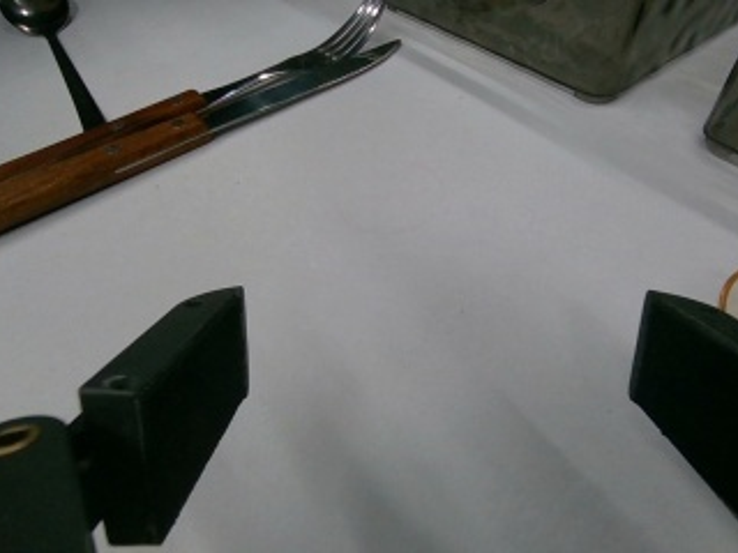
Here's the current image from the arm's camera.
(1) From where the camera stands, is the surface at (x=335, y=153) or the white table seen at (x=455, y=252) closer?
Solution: The white table seen at (x=455, y=252).
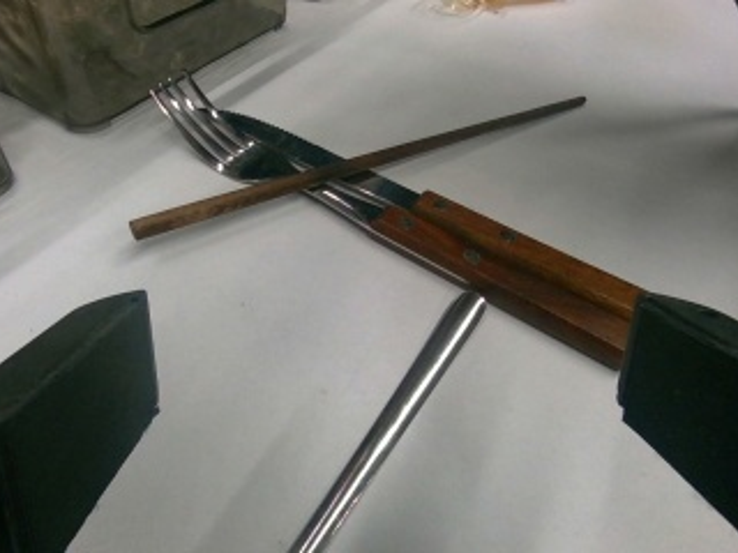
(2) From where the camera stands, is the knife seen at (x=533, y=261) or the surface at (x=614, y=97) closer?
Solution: The knife seen at (x=533, y=261).
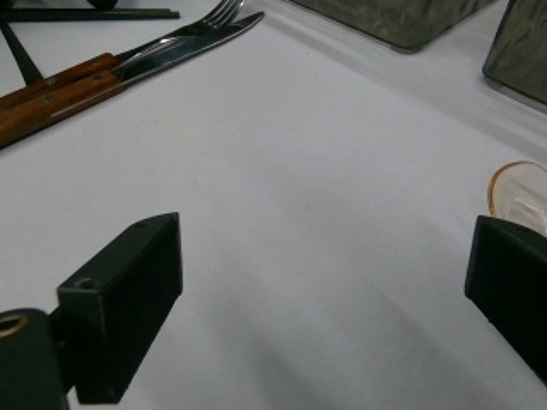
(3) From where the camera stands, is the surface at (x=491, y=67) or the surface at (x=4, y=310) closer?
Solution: The surface at (x=4, y=310).
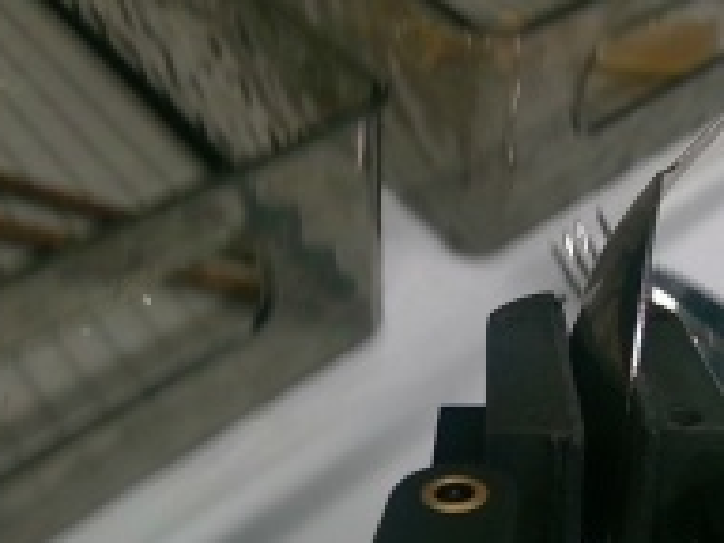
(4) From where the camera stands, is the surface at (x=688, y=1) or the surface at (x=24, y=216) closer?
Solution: The surface at (x=688, y=1).
